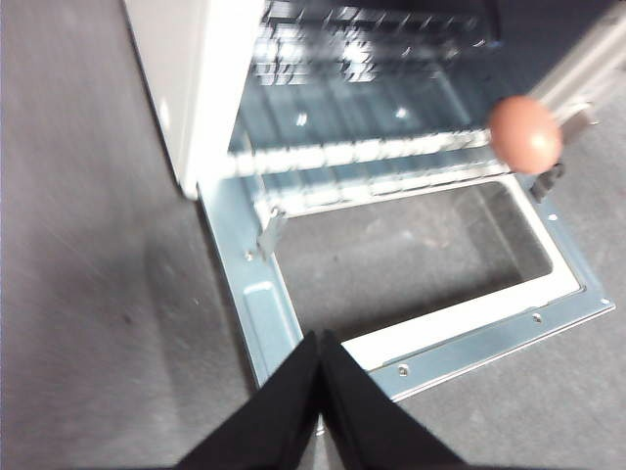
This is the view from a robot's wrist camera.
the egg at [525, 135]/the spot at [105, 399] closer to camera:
spot at [105, 399]
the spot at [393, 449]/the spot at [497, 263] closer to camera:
spot at [393, 449]
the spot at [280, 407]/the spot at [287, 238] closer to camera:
spot at [280, 407]
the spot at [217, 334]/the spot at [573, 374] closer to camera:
spot at [217, 334]
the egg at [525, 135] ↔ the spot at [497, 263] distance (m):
0.12
